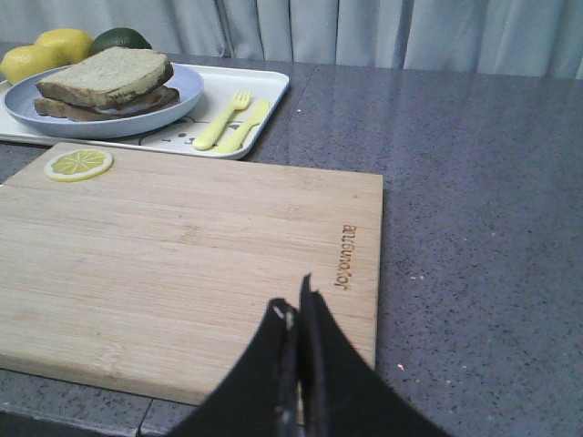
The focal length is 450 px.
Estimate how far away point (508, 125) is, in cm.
54.4
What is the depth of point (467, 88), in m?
0.646
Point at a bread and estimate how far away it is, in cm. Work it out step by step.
Position in the image: (106, 81)
Edges: (61, 101), (165, 55)
Apparent size = √((165 - 61)² + (101 - 55)²) = 114 px
True size ≈ 12.5 cm
Distance = focal length × true size / apparent size = 450 × 12.5 / 114 = 49.3 cm
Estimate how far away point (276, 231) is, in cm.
34.3
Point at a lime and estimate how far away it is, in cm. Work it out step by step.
Position in the image: (124, 36)
Edges: (92, 42), (143, 37)
Apparent size = √((143 - 92)² + (42 - 37)²) = 51 px
True size ≈ 7.1 cm
Distance = focal length × true size / apparent size = 450 × 7.1 / 51 = 62.6 cm
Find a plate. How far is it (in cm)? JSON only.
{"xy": [187, 81], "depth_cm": 60.7}
